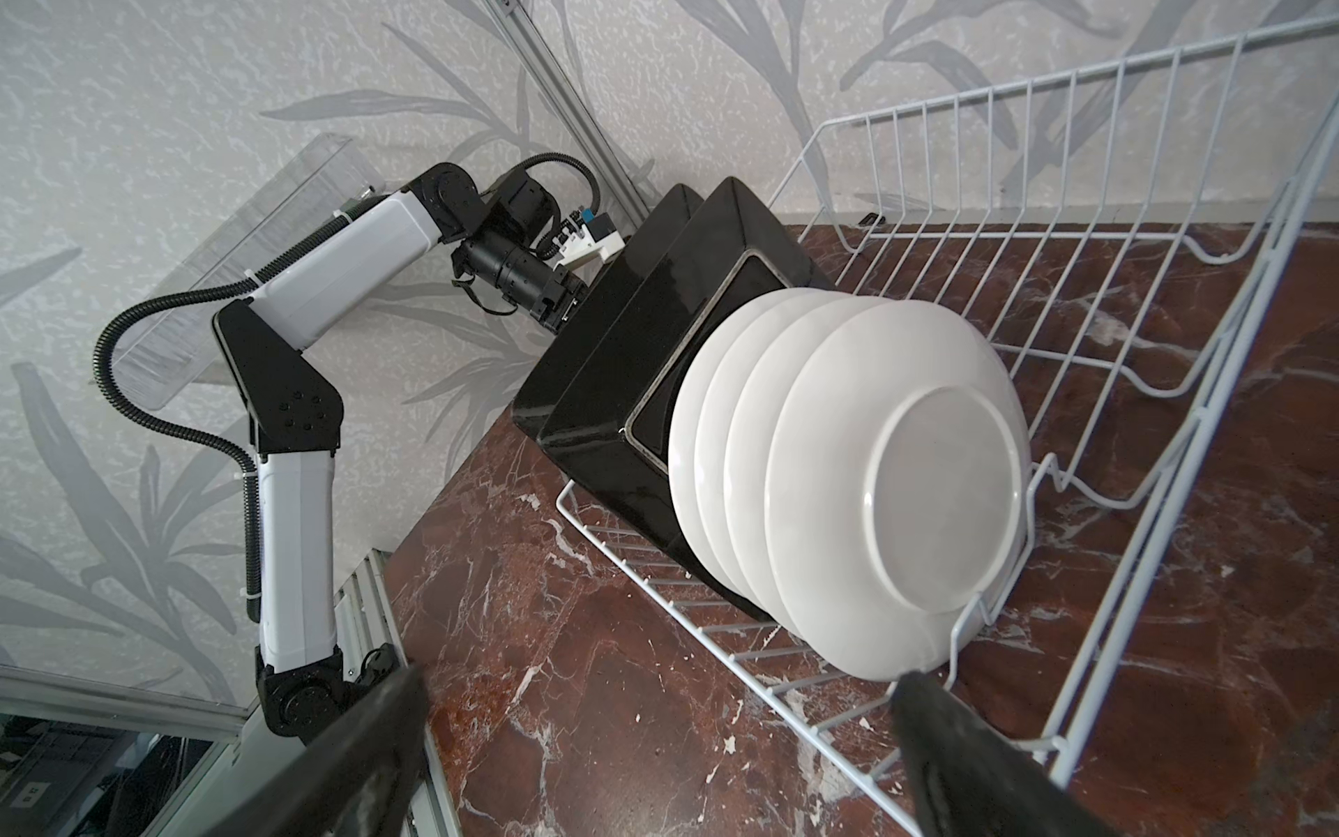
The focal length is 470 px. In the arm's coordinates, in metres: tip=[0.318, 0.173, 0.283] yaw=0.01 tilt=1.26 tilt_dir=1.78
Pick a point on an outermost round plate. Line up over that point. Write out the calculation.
Outermost round plate: at (906, 493)
Going straight down, the gripper lands at: (904, 805)
Gap right in the picture ≈ 0.061 m
Gap up in the picture ≈ 0.107 m
Picture right, in the arm's axes = (cos(yaw), sin(yaw)) = (cos(0.01), sin(0.01)) = (1.000, 0.010)
Picture up, in the arm's axes = (-sin(yaw), cos(yaw)) = (-0.010, 1.000)
Move = gap right * picture right + gap up * picture up = 0.061 * (1.000, 0.010) + 0.107 * (-0.010, 1.000) = (0.060, 0.108) m
New position = tip + move = (0.318, 0.173) + (0.060, 0.108) = (0.378, 0.281) m
Length of the move = sqrt(0.060^2 + 0.108^2) = 0.124 m
Lined up to begin with (within 0.02 m)? 0.124 >= 0.02, so no
